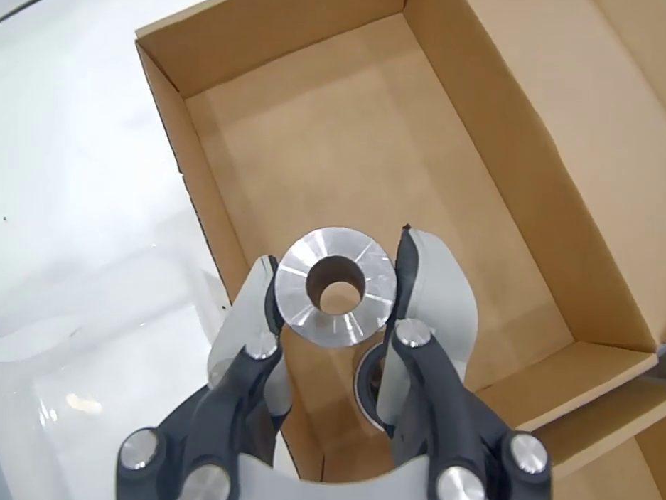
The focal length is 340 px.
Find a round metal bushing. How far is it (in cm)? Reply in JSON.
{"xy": [327, 257], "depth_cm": 11.0}
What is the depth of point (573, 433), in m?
0.19
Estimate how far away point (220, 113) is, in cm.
27.8
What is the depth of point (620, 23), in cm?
29.5
